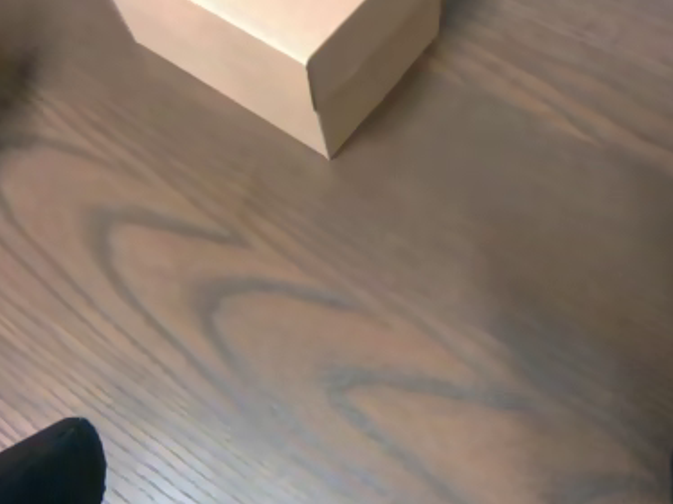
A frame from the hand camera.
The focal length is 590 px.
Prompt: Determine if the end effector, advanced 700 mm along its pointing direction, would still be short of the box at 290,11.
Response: no

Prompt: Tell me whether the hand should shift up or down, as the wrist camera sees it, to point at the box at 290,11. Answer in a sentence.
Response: The answer is up.

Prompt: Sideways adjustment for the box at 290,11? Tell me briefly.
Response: Looks like 52 mm left.

